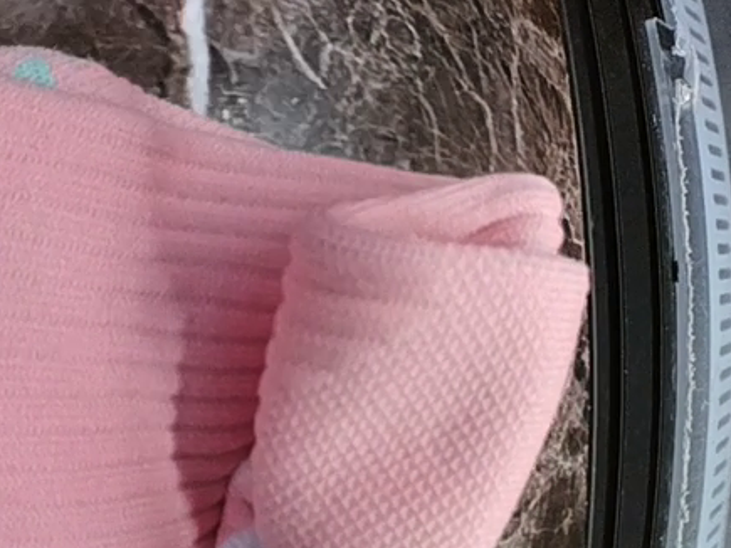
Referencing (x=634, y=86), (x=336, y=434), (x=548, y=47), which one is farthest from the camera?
(x=634, y=86)

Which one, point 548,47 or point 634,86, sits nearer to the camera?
point 548,47

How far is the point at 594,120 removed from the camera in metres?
0.166

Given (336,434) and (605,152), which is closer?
(336,434)

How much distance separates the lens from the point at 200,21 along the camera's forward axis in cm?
9.7

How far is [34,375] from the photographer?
6.3 centimetres

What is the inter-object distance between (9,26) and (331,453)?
84mm

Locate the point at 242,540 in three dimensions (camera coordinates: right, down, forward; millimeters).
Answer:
(-17, 36, 72)

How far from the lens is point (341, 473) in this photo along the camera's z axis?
0.206 feet

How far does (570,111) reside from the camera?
0.521 ft

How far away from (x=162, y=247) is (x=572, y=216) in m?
0.118

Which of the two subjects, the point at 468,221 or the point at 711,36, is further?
the point at 711,36

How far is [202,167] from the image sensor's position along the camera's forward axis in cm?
8.1

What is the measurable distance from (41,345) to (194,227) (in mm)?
27

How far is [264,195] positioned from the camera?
86 millimetres

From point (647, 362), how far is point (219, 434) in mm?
154

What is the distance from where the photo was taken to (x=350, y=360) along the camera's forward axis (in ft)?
0.207

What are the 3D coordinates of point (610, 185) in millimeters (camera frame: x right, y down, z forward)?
(77, -28, 170)

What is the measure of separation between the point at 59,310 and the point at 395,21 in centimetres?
9.5

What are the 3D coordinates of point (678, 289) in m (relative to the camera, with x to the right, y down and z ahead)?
(0.116, 0.005, 0.192)

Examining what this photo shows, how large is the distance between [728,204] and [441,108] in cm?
17.6

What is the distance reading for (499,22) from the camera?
0.143 meters

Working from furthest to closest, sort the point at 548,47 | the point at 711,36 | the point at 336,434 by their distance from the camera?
the point at 711,36 → the point at 548,47 → the point at 336,434
